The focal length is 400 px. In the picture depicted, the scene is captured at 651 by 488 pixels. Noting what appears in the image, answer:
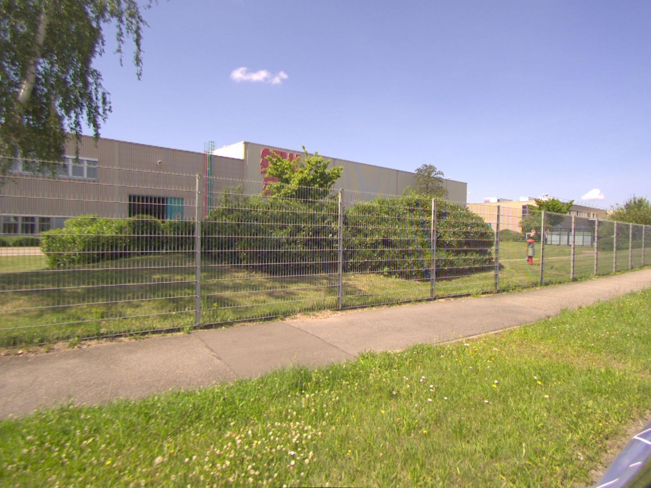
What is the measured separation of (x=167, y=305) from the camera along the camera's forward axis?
6.50 meters

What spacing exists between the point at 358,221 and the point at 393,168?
6110 cm

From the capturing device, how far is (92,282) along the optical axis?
7009mm

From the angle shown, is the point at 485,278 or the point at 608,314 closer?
the point at 608,314

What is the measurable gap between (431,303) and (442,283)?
2412mm

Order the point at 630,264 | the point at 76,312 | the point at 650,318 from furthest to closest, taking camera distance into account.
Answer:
the point at 630,264
the point at 650,318
the point at 76,312

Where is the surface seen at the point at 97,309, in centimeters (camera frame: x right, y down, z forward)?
(-337, 93, 595)

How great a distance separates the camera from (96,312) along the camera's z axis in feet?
19.1

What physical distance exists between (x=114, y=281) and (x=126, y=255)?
293 cm

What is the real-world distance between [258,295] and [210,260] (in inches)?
92.0

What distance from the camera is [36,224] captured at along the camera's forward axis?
35939 millimetres

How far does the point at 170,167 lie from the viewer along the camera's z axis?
4384cm

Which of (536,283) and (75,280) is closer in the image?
(75,280)

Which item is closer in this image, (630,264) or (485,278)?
(485,278)

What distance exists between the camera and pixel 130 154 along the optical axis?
135ft

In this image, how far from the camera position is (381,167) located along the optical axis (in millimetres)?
67092

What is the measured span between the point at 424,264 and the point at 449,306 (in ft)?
8.10

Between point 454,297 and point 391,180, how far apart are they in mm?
61458

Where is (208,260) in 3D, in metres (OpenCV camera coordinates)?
(-2.67, 0.35, 9.20)

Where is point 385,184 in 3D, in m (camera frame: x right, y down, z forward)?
(10.20, -9.68, 68.01)

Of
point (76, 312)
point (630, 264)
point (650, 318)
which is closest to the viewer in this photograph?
point (76, 312)

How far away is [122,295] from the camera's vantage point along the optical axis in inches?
260

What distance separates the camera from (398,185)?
7026 centimetres
